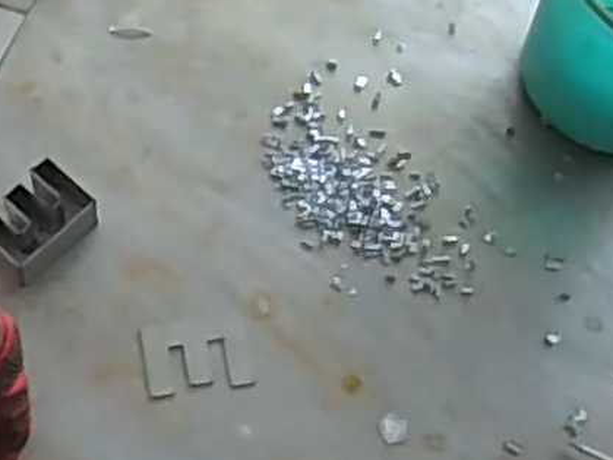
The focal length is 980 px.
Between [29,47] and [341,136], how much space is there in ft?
0.629

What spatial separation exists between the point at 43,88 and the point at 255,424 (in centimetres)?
22.5

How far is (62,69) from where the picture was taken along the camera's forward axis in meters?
0.560

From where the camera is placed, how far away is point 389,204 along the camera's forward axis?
55.4 cm

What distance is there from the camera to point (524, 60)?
1.961 feet

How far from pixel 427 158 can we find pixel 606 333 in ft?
0.432

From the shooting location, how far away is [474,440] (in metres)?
0.505

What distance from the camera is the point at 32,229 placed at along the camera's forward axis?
0.499 metres

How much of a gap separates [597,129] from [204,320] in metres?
0.252

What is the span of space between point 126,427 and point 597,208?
29.0 centimetres

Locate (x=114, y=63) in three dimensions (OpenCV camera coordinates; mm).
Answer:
(-113, -98, 567)

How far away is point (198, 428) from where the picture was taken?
486 millimetres

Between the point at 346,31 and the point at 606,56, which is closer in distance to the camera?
the point at 606,56

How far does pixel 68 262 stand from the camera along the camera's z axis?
510mm

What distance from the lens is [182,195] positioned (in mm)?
538

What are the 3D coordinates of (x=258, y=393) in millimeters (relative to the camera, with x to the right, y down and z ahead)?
(-25, 81, 498)

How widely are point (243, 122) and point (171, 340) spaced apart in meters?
0.139

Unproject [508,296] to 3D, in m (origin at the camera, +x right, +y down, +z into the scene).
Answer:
(0.106, 0.035, 0.544)

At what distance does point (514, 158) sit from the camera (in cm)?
58.3

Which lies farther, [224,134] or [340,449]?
[224,134]
